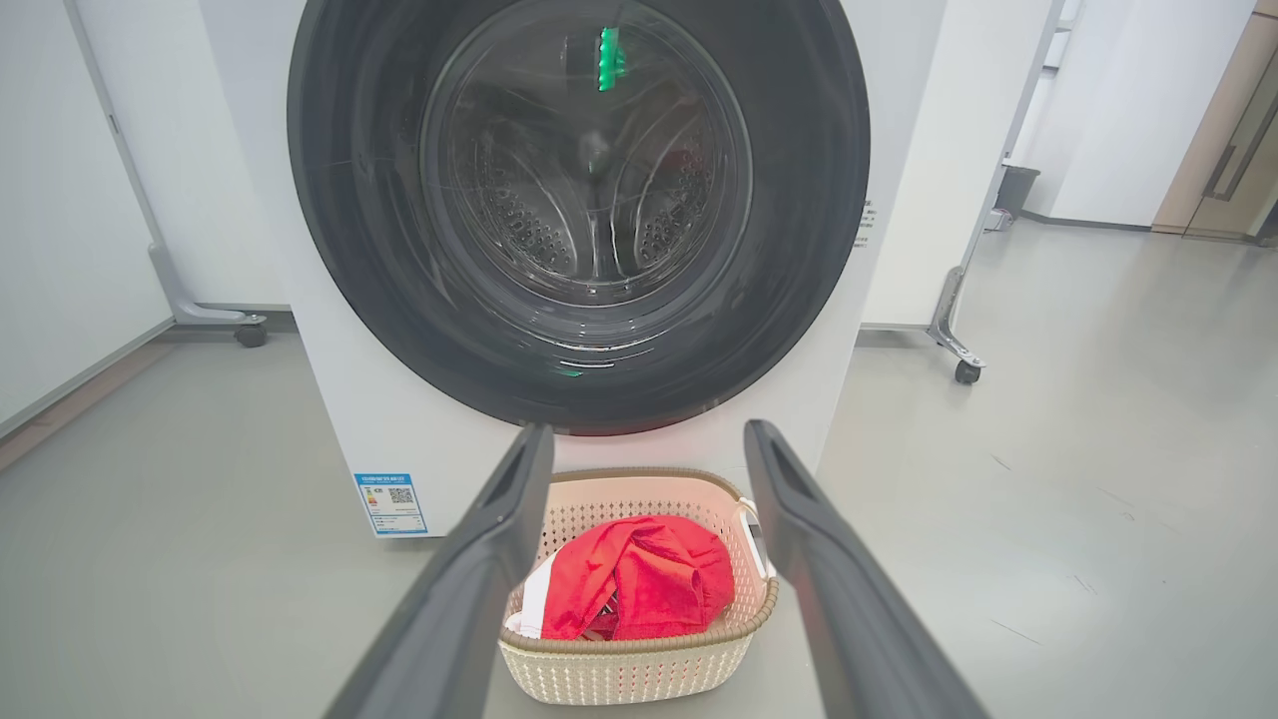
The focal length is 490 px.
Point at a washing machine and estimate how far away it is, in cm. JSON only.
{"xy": [574, 181], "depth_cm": 49.7}
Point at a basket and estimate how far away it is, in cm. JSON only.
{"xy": [570, 672], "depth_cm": 43.9}
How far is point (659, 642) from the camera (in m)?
0.421
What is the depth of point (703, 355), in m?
0.512
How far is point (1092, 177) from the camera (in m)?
2.690
